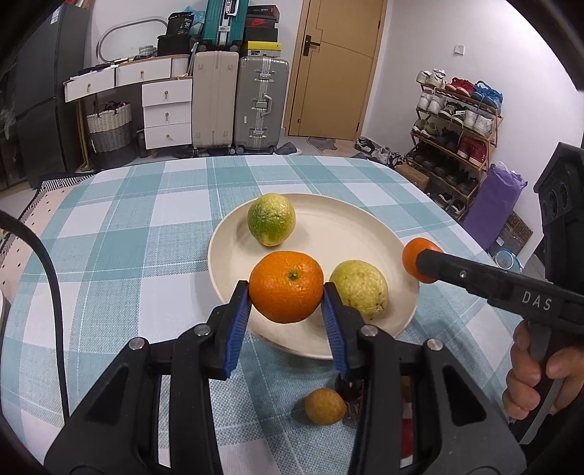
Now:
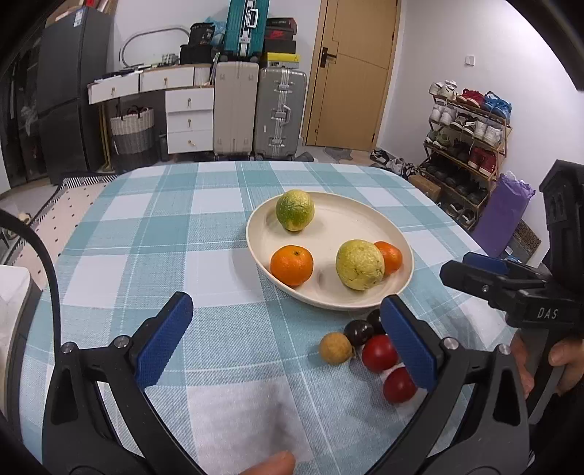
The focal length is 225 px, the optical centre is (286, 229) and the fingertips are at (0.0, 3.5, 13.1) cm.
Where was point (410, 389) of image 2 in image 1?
[411, 442]
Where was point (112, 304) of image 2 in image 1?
[66, 345]
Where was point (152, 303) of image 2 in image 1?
[105, 347]
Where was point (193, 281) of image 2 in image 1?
[149, 318]
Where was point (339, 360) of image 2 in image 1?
[331, 422]
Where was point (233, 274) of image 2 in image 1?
[195, 307]
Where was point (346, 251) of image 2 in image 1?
[341, 276]
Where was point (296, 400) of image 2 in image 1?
[280, 465]
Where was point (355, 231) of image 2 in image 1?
[346, 242]
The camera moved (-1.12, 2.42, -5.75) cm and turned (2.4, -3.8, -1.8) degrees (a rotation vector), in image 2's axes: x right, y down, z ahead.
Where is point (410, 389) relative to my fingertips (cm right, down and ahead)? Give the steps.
In image 1: (411, 442)
Lens distortion: too large to triangulate
Depth ≈ 11.7 cm
Right of the camera ≈ 9.3 cm
Down from the camera ≈ 12.1 cm
Offset = (right, down, depth) - fingertips = (9.3, 12.1, 11.7) - (0.0, 3.5, 13.1) = (9.3, 8.6, -1.4) cm
Between the fingers? no
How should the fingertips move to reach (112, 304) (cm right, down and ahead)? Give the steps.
In image 1: (66, 345)
Lens distortion: too large to triangulate
Depth ≈ 16.3 cm
Right of the camera ≈ -17.2 cm
Down from the camera ≈ 7.4 cm
Offset = (right, down, depth) - fingertips = (-17.2, 7.4, 16.3) - (0.0, 3.5, 13.1) = (-17.2, 3.9, 3.2) cm
Between the fingers? no
